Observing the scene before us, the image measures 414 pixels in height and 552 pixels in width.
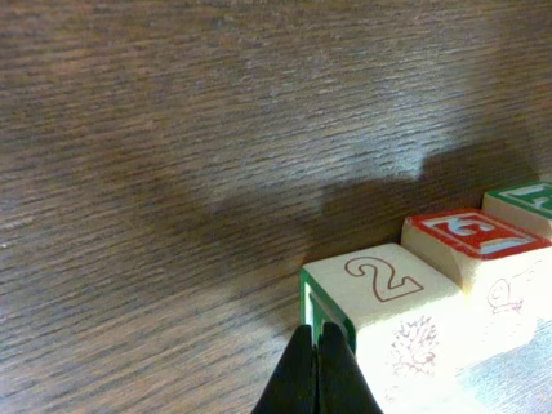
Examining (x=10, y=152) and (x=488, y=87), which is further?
(x=488, y=87)

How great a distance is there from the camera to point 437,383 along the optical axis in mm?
101

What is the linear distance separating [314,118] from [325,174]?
15 mm

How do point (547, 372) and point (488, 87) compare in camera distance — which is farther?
point (547, 372)

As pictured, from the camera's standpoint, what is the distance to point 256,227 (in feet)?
0.346

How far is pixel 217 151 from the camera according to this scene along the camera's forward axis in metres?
0.096

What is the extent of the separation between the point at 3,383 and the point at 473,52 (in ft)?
0.461

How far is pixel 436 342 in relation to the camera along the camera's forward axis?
97 mm

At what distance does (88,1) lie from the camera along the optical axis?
79mm

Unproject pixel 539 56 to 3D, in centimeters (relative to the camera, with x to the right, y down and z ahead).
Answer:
(8.2, -4.7, 12.1)

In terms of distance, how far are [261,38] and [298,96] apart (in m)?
0.015

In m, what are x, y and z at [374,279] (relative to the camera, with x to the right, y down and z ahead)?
(0.025, 0.018, 0.104)

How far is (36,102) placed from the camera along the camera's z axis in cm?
8.1

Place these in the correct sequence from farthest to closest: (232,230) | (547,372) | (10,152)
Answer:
(547,372), (232,230), (10,152)

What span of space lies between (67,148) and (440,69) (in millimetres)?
92

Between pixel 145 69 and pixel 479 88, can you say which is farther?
pixel 479 88

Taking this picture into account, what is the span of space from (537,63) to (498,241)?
6.1 cm

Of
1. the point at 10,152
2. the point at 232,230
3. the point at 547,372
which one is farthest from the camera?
the point at 547,372

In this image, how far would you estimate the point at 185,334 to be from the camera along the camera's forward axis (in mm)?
108

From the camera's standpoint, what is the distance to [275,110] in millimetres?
97

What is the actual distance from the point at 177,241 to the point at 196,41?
0.044 meters

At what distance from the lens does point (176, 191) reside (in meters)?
0.096

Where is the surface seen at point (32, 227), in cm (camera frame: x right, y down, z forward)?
(-4.8, 0.4, 8.8)
